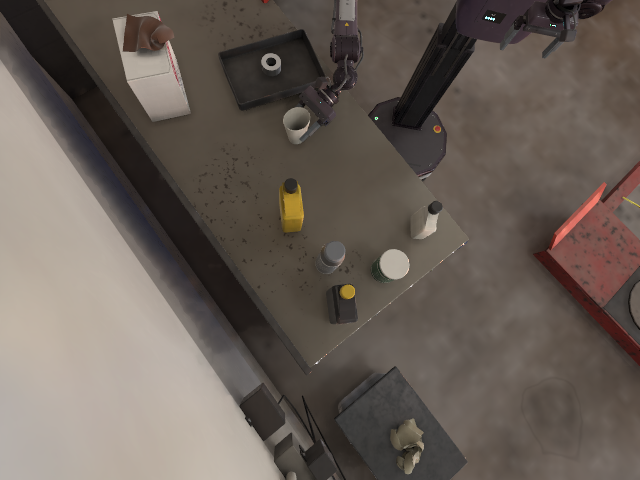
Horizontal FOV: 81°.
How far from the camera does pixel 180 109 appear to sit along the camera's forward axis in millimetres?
1158

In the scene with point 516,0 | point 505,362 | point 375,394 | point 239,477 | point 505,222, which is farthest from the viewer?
point 505,222

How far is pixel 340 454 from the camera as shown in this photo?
2054 mm

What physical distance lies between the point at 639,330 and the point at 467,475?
1290mm

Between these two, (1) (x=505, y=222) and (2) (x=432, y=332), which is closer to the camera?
(2) (x=432, y=332)

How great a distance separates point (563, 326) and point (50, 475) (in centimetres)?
270.8

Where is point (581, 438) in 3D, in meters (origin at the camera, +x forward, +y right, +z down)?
(2.202, 1.526, 1.158)

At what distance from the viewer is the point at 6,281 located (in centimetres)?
37.1

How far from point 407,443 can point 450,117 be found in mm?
2031

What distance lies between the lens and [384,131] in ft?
7.289

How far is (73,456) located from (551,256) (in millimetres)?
2482

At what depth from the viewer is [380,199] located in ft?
3.925

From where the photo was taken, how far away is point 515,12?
1177 millimetres

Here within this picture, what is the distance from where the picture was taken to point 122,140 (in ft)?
7.612

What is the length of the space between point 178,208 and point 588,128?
2852 millimetres

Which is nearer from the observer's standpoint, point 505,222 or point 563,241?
point 563,241

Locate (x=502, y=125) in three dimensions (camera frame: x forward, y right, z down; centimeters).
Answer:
(261.6, 126.5, -79.4)

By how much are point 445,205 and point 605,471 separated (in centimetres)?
178.6

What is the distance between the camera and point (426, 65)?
1.730 m

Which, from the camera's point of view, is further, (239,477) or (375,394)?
(375,394)

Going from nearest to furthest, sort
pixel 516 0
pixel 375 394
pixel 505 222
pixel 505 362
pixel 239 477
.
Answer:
pixel 239 477, pixel 516 0, pixel 375 394, pixel 505 362, pixel 505 222

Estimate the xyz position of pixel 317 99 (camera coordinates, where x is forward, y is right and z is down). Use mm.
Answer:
(1113, -7, -414)

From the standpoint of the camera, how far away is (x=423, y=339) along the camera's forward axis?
2237 millimetres
